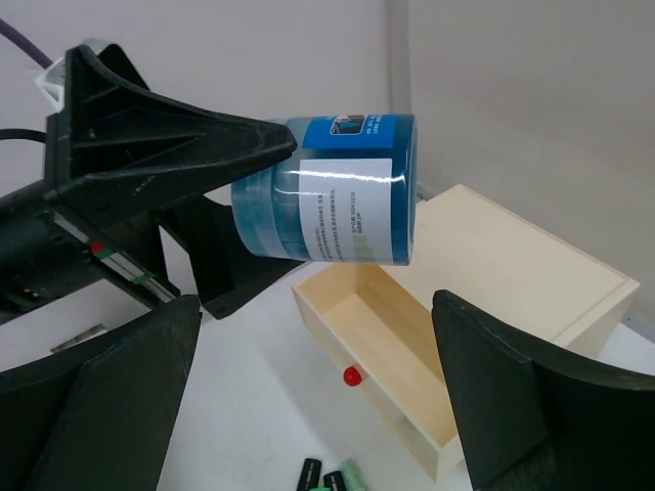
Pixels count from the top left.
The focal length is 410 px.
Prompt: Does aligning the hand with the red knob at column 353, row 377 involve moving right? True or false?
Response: True

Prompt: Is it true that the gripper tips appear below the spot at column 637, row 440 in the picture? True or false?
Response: False.

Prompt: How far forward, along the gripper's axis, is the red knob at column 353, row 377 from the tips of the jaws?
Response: Around 0.073m forward.

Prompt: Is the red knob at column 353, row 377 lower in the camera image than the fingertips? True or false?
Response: True.

